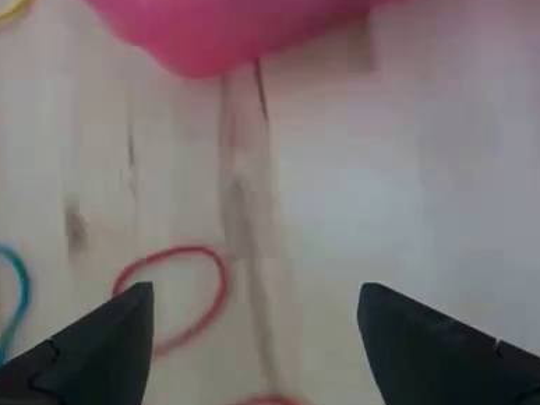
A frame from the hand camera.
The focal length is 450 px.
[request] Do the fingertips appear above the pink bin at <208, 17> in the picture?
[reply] no
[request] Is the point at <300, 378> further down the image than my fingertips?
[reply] yes
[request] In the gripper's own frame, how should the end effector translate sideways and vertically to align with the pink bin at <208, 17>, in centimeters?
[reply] 1.3 centimeters left, then 6.7 centimeters up
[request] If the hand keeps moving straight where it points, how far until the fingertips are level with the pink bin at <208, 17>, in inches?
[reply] 1.8 inches
